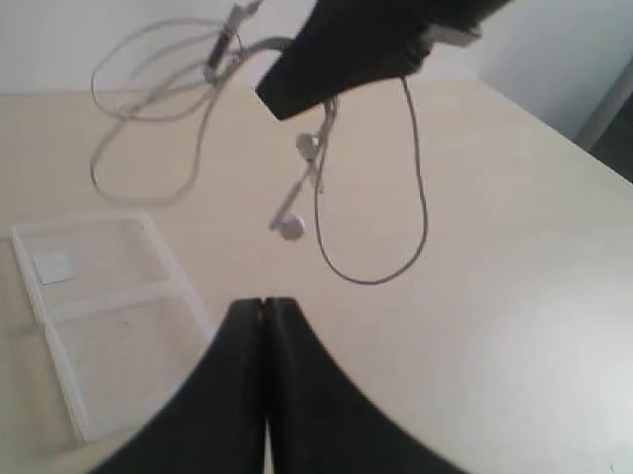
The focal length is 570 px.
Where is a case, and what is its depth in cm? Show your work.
Pixel: (107, 323)
Endpoints: (45, 337), (190, 288)
Size in the image = sqrt((190 - 45)^2 + (337 - 288)^2) = 153 px
Physical size ≈ 11.6 cm
Depth = focal length * physical size / size in the image = 570 * 11.6 / 153 = 43.2 cm
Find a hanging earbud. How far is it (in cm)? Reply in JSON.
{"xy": [290, 226], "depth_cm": 56.4}
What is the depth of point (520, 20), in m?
0.971
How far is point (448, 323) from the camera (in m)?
0.519
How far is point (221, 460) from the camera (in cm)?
6.4
